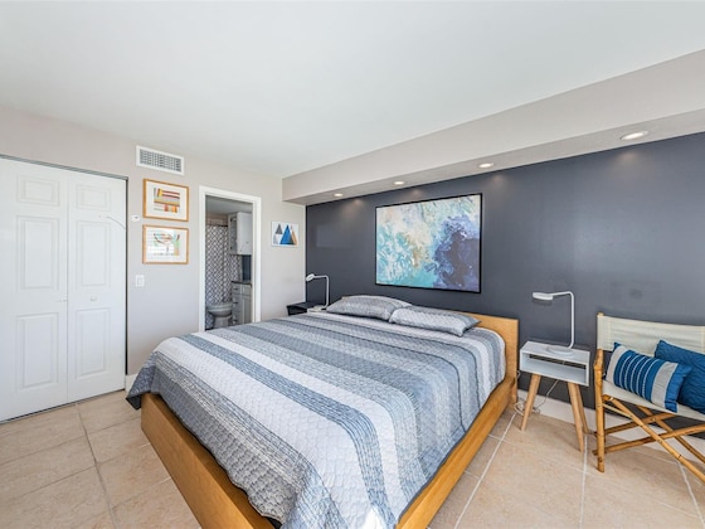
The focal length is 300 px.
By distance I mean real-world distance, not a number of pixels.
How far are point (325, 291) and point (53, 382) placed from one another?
2798 mm

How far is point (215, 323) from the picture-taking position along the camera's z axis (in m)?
5.05

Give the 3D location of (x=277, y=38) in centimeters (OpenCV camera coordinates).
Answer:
(-39, -122, 162)

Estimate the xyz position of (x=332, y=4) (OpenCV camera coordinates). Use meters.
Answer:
(-0.08, -1.21, 1.39)

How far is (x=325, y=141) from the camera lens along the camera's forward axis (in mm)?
2982

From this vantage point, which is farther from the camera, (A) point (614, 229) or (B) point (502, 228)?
(B) point (502, 228)

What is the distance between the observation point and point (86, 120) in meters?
2.70

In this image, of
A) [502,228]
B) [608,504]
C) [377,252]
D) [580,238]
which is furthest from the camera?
[377,252]

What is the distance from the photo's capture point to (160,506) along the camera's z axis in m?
1.65

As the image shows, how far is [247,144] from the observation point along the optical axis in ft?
10.2

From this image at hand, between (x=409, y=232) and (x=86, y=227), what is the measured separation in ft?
10.2

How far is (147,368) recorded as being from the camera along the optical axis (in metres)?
2.22

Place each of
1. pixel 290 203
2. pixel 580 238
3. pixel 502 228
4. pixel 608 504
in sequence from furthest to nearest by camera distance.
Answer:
1. pixel 290 203
2. pixel 502 228
3. pixel 580 238
4. pixel 608 504

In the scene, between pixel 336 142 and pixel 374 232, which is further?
pixel 374 232

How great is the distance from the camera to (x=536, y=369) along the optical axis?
219 centimetres

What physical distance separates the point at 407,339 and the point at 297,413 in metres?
1.27

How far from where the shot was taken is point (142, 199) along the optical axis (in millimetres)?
3145

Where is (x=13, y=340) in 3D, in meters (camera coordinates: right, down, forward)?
(-2.73, 0.62, 2.60)

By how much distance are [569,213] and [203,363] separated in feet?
9.54

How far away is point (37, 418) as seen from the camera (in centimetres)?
261

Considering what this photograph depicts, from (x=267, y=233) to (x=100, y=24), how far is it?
268 cm

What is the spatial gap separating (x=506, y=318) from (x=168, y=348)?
9.11 ft

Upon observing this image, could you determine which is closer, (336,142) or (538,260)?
(538,260)
